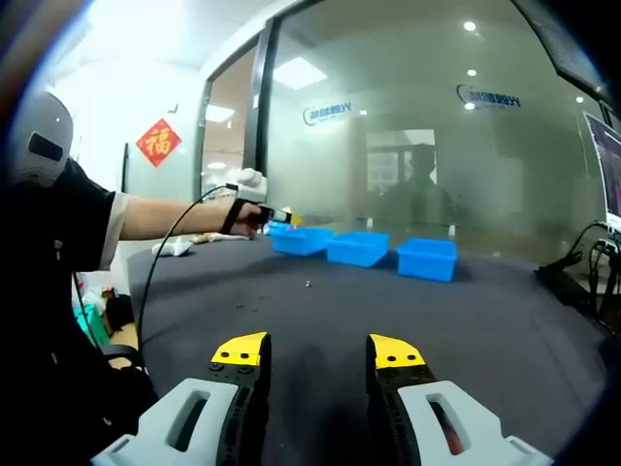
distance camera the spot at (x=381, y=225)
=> 0.693 m
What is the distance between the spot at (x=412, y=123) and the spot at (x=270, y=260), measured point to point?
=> 0.616 m
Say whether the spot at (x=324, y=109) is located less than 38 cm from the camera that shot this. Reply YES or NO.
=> NO
